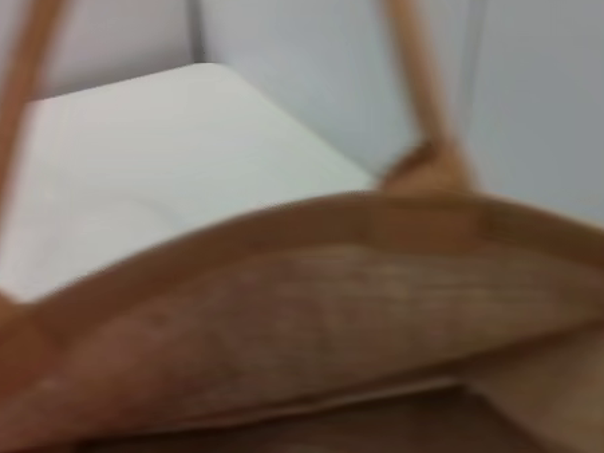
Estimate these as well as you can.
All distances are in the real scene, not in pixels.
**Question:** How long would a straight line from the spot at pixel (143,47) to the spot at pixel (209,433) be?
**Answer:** About 0.510 metres.

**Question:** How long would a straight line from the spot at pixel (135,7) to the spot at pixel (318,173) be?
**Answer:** About 0.270 metres.

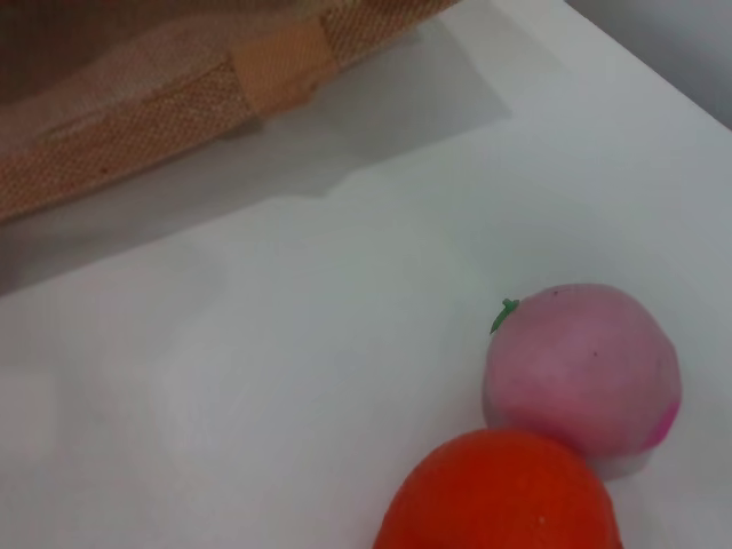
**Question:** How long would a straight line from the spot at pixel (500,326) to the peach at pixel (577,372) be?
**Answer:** About 0.039 metres.

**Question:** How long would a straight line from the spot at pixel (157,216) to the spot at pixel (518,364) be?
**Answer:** About 0.155 metres.

